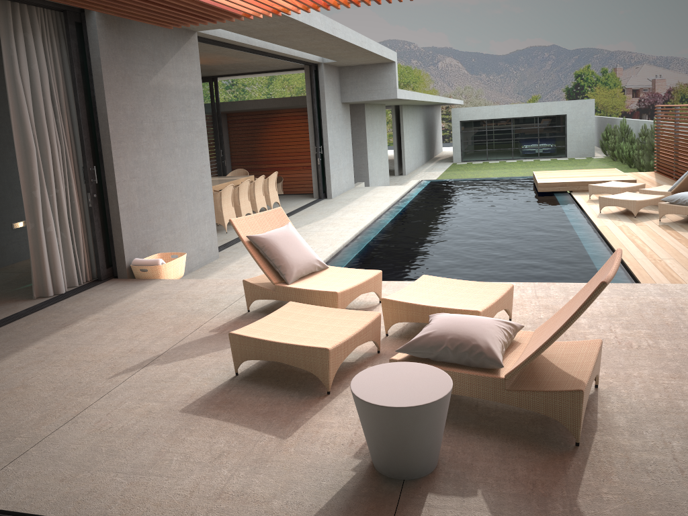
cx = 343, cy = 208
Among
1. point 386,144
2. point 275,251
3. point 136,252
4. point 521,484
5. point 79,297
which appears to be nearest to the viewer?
point 521,484

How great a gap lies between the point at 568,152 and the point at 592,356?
27.9 m

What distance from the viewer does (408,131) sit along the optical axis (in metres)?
26.2

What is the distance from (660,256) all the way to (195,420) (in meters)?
6.17

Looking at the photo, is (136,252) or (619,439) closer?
(619,439)

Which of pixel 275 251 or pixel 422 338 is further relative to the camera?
pixel 275 251

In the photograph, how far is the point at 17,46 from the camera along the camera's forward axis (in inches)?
228

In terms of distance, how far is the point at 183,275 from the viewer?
7859 millimetres

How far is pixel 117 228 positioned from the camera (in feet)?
21.8

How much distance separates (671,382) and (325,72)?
11.9 metres

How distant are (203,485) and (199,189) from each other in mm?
5959

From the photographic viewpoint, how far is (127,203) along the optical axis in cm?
674

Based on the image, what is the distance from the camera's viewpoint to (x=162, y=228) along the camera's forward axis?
7.40 meters

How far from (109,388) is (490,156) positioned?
1109 inches

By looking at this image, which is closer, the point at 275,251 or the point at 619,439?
the point at 619,439

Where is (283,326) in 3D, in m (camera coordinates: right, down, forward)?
(-0.41, 0.80, 4.00)

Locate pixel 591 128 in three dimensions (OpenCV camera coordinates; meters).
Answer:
(11.97, -3.84, 28.70)

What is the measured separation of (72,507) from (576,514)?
2154 mm

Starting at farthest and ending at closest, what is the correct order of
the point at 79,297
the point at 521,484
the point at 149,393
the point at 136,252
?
1. the point at 136,252
2. the point at 79,297
3. the point at 149,393
4. the point at 521,484

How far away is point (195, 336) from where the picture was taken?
15.4ft

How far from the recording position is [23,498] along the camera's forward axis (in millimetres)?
2726

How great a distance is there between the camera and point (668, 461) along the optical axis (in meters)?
2.68

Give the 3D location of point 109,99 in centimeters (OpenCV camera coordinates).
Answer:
(-255, -119, 648)
